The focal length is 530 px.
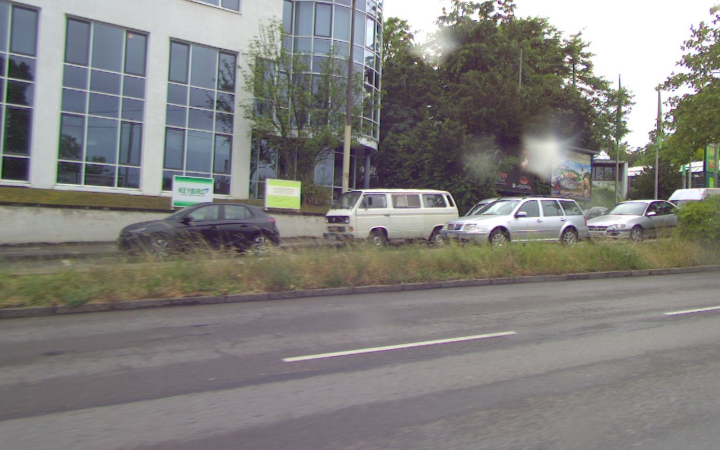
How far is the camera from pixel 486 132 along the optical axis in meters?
25.8

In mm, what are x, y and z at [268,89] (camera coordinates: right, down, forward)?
(-3883, -5569, 22539)

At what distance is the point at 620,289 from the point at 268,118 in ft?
50.1

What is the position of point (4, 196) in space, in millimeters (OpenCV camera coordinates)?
(-10550, -811, 16126)

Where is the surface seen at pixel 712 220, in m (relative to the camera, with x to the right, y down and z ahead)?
(10.26, -0.12, 14.91)

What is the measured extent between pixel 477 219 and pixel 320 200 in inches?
409

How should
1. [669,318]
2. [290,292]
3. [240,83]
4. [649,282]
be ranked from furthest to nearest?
[240,83], [649,282], [290,292], [669,318]

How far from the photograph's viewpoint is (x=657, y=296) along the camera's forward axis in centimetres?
916

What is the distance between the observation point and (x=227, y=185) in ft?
74.6

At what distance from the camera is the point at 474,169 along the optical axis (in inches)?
942

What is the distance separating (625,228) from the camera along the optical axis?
52.5 feet

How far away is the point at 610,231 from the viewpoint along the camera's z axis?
1589 centimetres

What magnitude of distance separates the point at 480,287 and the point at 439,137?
16129mm

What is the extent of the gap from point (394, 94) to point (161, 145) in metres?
15.0

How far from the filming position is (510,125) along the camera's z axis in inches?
1008

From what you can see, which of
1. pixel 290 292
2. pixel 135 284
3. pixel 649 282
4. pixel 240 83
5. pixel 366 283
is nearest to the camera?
pixel 135 284

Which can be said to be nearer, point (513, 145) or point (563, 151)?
point (513, 145)

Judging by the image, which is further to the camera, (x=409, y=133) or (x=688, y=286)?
(x=409, y=133)

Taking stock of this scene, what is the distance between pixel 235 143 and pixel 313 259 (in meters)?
14.0

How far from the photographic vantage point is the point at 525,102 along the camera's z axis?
82.1 ft

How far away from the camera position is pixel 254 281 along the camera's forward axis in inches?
360

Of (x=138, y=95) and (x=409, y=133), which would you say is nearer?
(x=138, y=95)

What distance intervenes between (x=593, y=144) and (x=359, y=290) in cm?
2499
